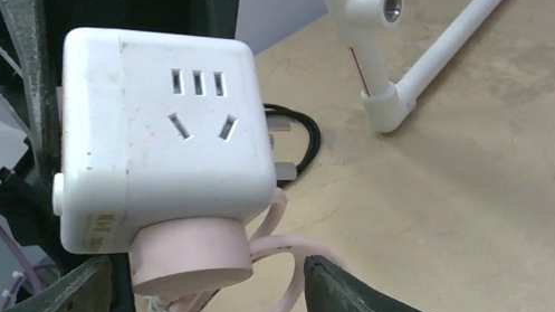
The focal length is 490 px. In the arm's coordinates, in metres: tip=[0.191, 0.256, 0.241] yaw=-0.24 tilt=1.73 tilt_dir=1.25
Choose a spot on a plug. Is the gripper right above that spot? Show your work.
Plug: pixel (164, 181)
Where the gripper would land: (208, 249)
Offset right in the image ≈ 0.004 m
Offset up in the image ≈ -0.007 m (measured in the arm's xy plane; from this camera angle, the point appears above the landing spot)
Image right, in the arm's axes = (cos(yaw), sin(yaw)) = (cos(-0.24), sin(-0.24)) = (0.971, -0.238)
Image up, in the arm's axes = (-sin(yaw), cos(yaw)) = (0.238, 0.971)
Move = offset right × image right + offset up × image up = 0.004 × (0.971, -0.238) + (-0.007) × (0.238, 0.971) = (0.002, -0.008) m
Goal = tip + move = (0.191, 0.256) + (0.002, -0.008) = (0.193, 0.248) m
Distance to move = √(0.002² + (-0.008)²) = 0.008 m
Lined up (within 0.02 m)? 0.008 < 0.02, so yes
